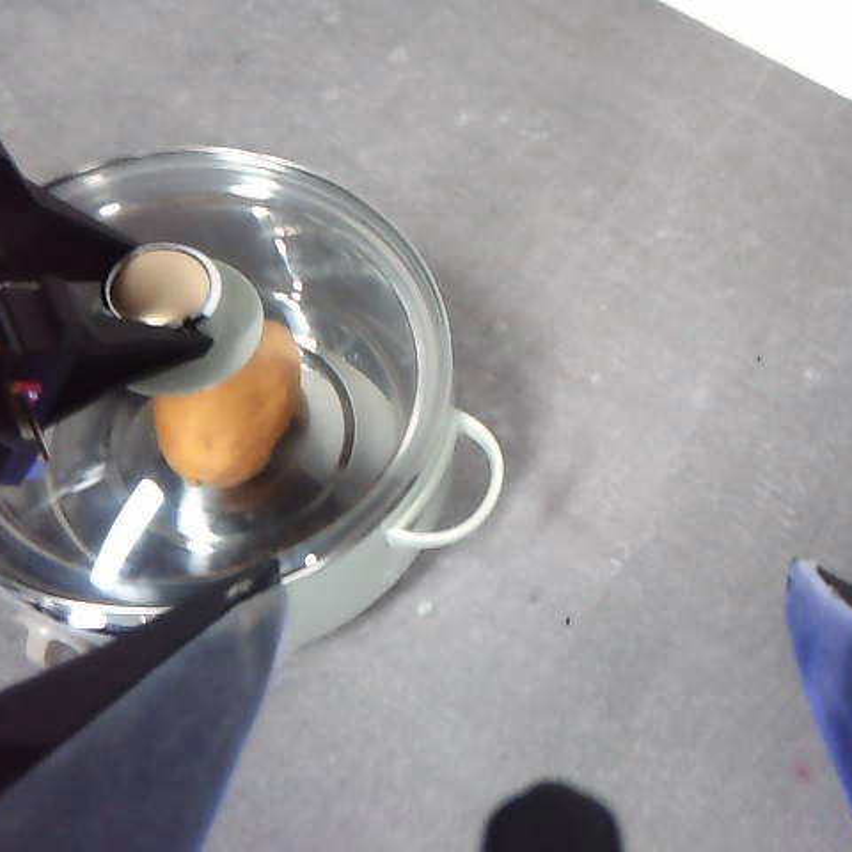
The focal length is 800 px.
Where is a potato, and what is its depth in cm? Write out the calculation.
Pixel: (219, 433)
Opposite edges: (168, 463), (300, 370)
Size in pixels = sqrt((300 - 168)^2 + (463 - 370)^2) = 161 px
Real size ≈ 7.9 cm
Depth = focal length * real size / size in pixels = 800 * 7.9 / 161 = 39.3 cm
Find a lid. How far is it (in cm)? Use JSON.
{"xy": [105, 528], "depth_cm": 40.3}
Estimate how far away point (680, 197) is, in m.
0.624
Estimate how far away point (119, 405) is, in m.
0.441
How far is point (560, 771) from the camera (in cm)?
44.8
